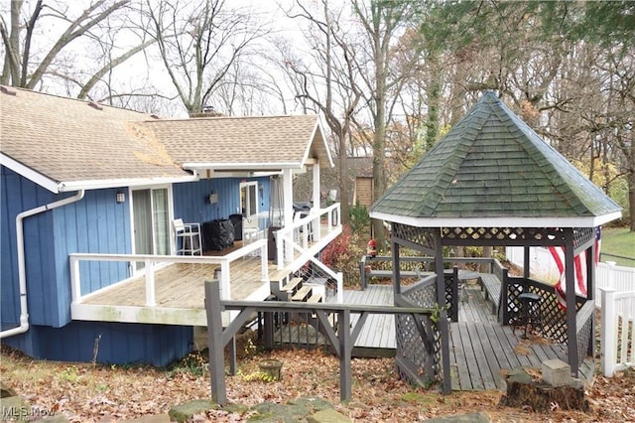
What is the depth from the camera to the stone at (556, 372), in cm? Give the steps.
Edge pixels: (541, 372), (571, 372)
Actual size across the view ≈ 31.8 cm
Size in pixels = 571 - 541 = 30 px
Focal length ≈ 460 px
Depth = focal length × actual size / size in pixels = 460 × 31.8 / 30 = 487.6 cm
